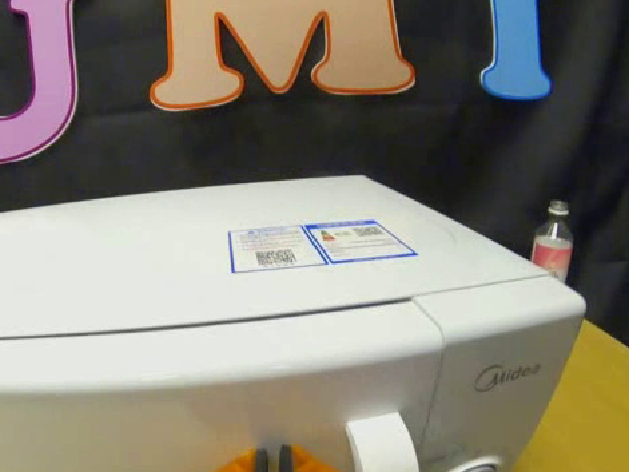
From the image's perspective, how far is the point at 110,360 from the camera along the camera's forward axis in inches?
4.34

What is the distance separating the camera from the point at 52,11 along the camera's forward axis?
400mm

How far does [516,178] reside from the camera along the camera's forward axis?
61.8 centimetres

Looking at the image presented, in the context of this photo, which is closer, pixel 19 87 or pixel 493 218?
pixel 19 87

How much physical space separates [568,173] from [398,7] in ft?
1.32

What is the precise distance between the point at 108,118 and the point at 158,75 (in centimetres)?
8.6

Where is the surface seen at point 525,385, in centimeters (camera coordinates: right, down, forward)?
(8.8, 6.6, 14.9)

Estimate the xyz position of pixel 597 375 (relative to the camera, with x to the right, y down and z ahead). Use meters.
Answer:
(0.348, 0.176, 0.406)

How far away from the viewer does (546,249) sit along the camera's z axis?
0.52m

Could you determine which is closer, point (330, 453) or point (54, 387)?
point (54, 387)

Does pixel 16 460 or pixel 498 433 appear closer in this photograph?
pixel 16 460

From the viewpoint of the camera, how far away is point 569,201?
2.131 feet

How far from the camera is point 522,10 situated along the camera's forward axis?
1.741ft

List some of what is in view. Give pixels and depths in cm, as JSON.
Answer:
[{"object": "microwave oven", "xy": [163, 356], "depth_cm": 11.4}, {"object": "handle", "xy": [383, 460], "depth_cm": 11.9}]

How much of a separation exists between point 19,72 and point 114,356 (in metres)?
0.53

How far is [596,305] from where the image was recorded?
0.71m

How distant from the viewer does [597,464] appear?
10.87 inches

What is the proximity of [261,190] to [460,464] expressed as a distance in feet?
0.80
